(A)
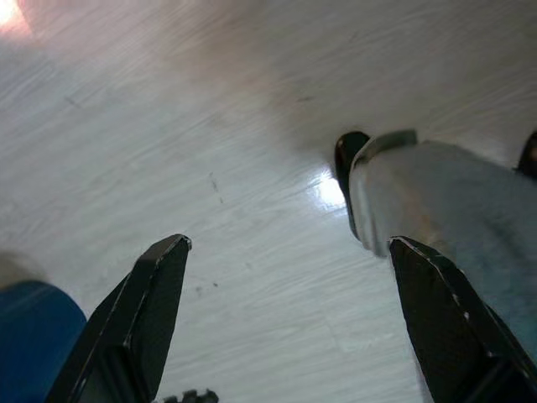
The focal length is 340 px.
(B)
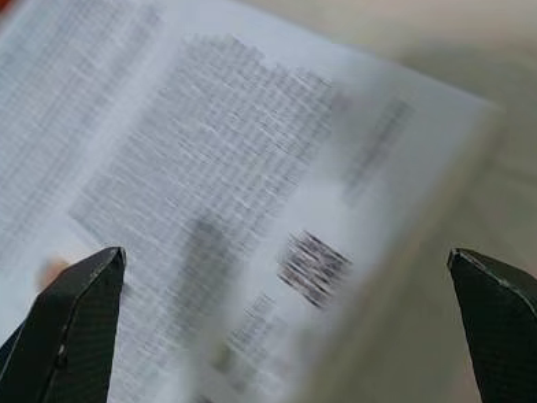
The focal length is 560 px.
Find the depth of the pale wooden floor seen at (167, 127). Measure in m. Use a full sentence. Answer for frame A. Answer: The z-distance from the camera to the pale wooden floor seen at (167, 127) is 0.607 meters.
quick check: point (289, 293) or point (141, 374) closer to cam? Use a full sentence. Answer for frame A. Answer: Of point (289, 293) and point (141, 374), nearest the camera position is point (141, 374).
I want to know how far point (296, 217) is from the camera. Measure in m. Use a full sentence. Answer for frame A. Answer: Seen from the camera, point (296, 217) lies at a depth of 0.623 meters.
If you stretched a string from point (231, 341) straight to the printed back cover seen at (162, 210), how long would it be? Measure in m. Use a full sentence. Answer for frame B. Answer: A straight line from point (231, 341) to the printed back cover seen at (162, 210) would be 0.051 meters long.
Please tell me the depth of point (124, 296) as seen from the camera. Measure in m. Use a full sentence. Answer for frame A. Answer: The camera depth at point (124, 296) is 0.074 meters.
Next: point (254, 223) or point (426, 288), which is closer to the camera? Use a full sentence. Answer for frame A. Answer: Between point (254, 223) and point (426, 288), the one closer to the camera is point (426, 288).
